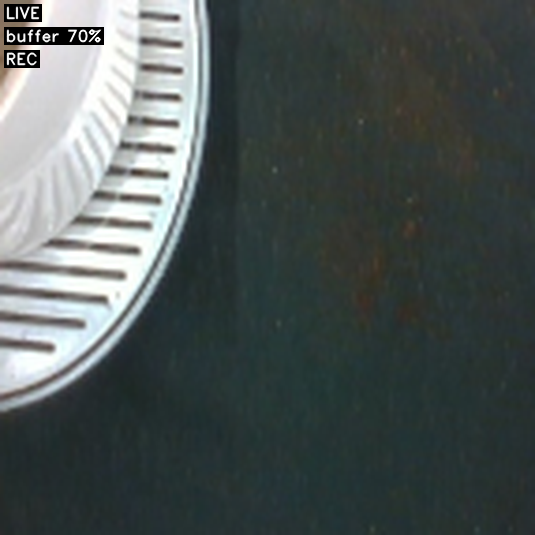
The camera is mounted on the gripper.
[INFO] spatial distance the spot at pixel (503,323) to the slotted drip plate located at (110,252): 13.6 centimeters
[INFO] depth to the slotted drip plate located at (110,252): 30.1 centimeters
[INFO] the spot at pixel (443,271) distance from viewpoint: 32.2 centimeters
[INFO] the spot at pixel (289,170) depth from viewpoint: 32.5 centimeters
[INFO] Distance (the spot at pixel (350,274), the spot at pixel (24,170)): 12.4 centimeters
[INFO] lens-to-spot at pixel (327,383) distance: 32.1 centimeters
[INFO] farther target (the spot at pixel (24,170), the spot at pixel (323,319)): the spot at pixel (323,319)
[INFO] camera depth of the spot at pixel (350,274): 32.3 centimeters
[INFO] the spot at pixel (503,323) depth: 32.0 centimeters
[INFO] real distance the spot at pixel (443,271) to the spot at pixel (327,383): 4.9 centimeters
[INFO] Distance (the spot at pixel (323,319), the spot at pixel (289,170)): 3.7 centimeters
